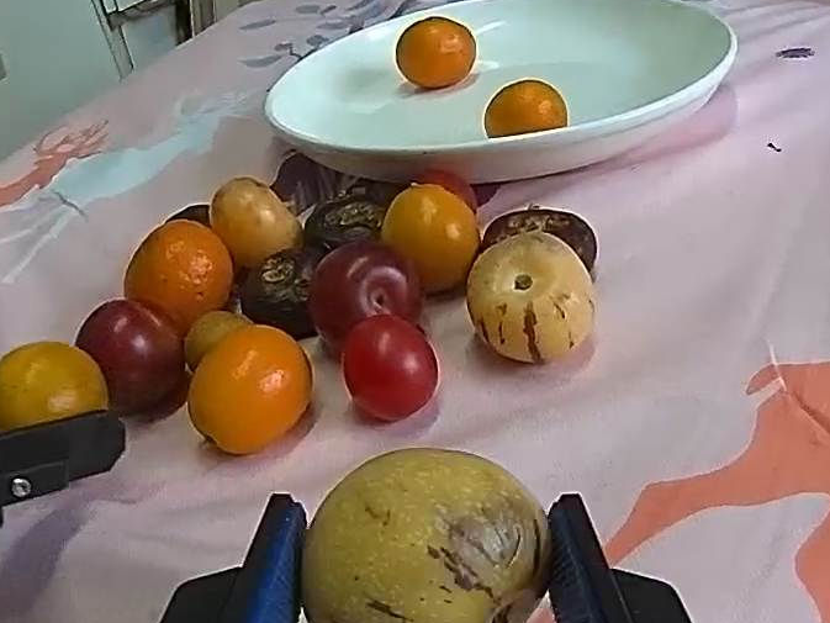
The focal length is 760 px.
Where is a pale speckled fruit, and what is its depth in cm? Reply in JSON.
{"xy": [427, 549], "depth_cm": 10.4}
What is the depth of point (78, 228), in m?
0.397
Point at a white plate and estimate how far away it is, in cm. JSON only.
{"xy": [633, 64], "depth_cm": 41.0}
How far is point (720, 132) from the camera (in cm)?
33.8
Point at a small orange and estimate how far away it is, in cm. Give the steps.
Pixel: (255, 381)
Opposite edges: (204, 435), (296, 343)
Size in pixels = √((296 − 204)² + (435 − 343)²) = 130 px
Actual size ≈ 4.0 cm
Distance = focal length × actual size ÷ size in pixels = 760 × 4.0 ÷ 130 = 23.4 cm
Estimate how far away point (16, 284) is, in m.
0.354
